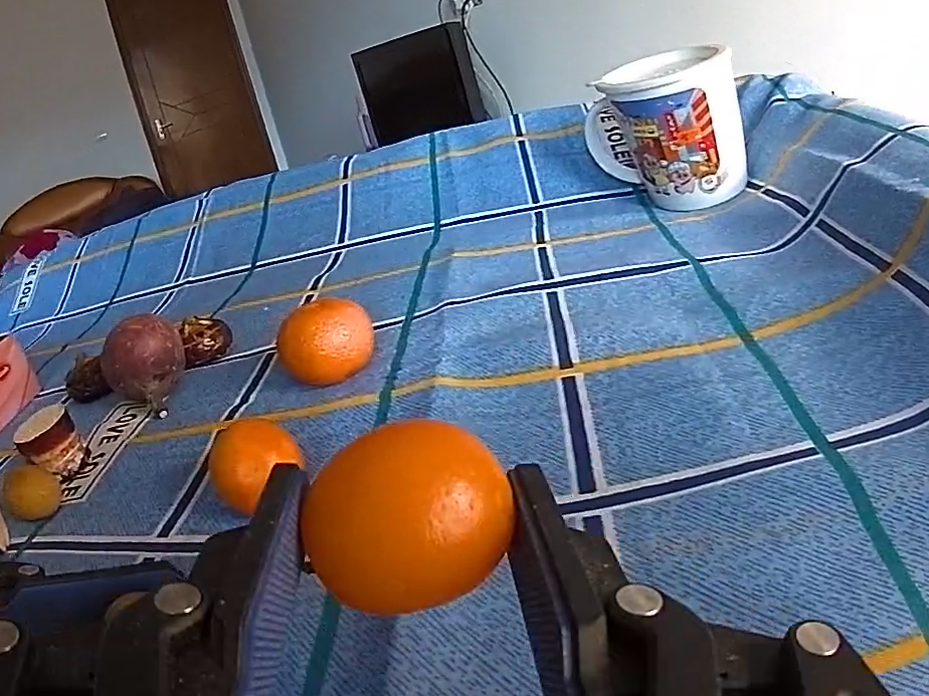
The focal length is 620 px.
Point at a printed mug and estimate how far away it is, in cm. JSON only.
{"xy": [665, 130], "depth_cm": 35.2}
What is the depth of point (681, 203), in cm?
37.8
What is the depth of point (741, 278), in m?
0.270
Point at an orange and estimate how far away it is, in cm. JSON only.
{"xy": [407, 515], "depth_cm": 9.8}
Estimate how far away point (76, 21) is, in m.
3.598
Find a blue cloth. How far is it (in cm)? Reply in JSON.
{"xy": [894, 398], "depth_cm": 15.9}
